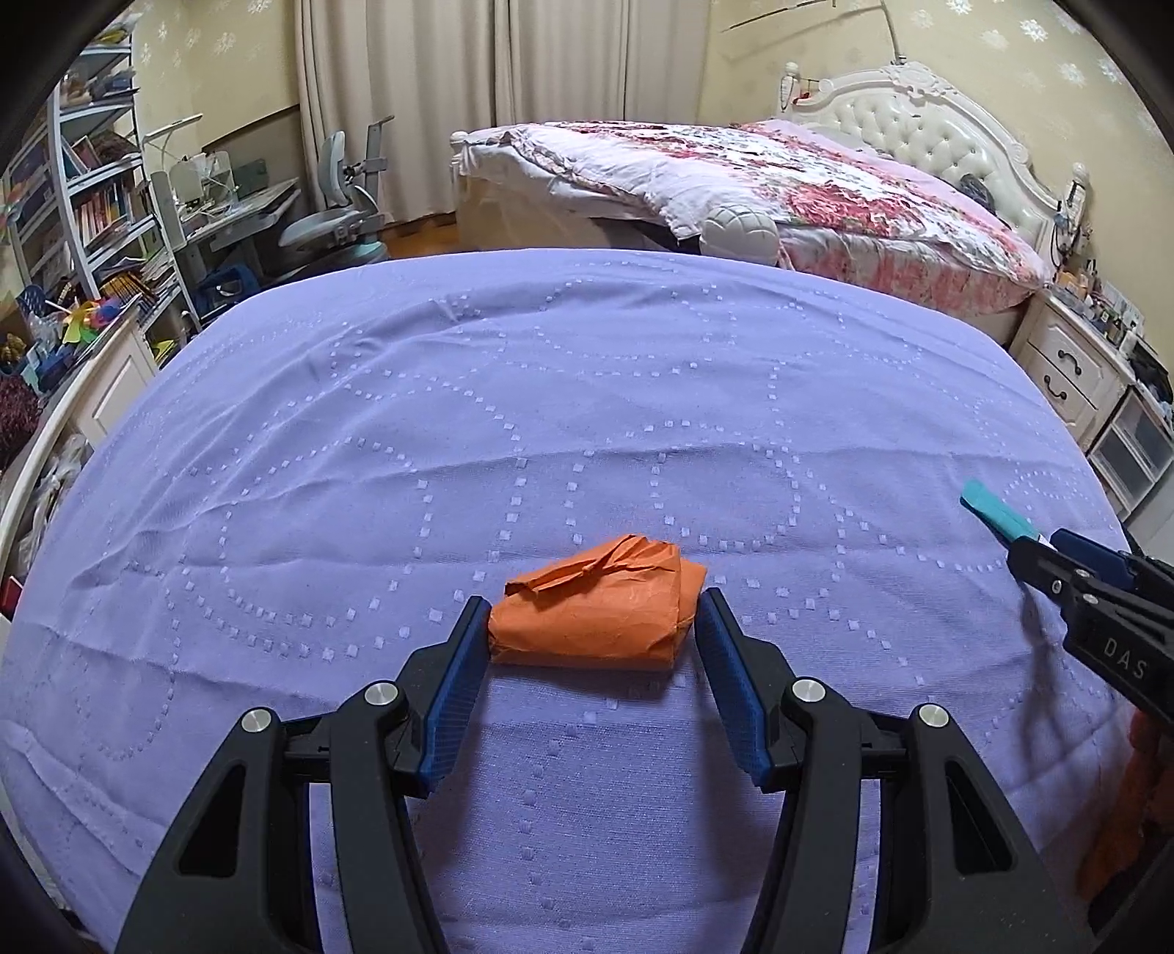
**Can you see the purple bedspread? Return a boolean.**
true

